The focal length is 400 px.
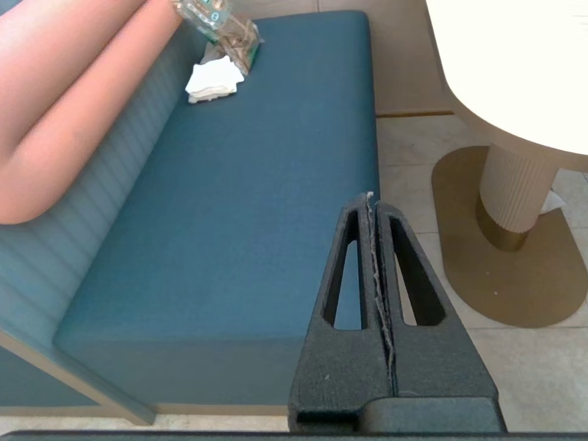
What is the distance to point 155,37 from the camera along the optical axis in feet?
2.905

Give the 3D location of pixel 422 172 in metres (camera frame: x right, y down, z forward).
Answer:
(0.470, -0.175, 1.424)

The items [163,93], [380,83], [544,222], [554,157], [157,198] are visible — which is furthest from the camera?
[380,83]

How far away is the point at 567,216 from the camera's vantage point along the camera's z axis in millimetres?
1206

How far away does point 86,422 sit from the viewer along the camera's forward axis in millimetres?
1001

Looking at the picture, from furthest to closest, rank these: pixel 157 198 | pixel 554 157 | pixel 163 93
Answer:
pixel 163 93 → pixel 157 198 → pixel 554 157

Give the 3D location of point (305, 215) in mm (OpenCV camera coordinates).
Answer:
(22, -7, 699)

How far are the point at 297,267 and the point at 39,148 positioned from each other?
0.398 m

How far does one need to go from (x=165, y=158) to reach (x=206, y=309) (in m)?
0.414

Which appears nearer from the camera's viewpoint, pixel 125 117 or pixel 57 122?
pixel 57 122

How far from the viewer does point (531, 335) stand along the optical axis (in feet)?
3.158

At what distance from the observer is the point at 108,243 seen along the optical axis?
0.733m

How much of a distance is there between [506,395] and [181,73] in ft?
3.723

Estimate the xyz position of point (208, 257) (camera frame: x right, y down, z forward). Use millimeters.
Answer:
(-137, 61, 669)

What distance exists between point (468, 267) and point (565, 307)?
267mm

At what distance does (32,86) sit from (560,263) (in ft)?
4.197

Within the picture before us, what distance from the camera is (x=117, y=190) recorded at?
2.628 ft

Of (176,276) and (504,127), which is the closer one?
(504,127)

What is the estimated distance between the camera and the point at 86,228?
709mm

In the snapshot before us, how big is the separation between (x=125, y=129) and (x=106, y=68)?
5.07 inches

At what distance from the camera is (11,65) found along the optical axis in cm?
57.3

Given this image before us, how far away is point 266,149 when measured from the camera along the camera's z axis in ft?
2.796

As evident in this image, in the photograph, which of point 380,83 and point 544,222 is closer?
point 544,222
